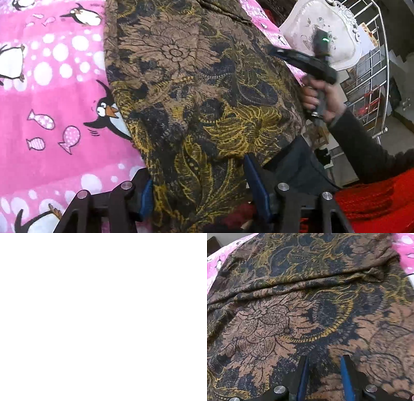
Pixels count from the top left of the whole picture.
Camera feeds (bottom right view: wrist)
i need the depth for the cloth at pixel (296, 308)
Approximately 172mm
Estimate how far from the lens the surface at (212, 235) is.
Approximately 1368mm
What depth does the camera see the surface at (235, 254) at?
Approximately 359mm
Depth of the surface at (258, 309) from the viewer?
Approximately 198mm
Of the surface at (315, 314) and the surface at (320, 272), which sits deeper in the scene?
The surface at (320, 272)
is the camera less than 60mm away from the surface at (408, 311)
No
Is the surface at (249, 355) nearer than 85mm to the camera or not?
No
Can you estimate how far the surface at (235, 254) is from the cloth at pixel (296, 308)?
Approximately 314mm
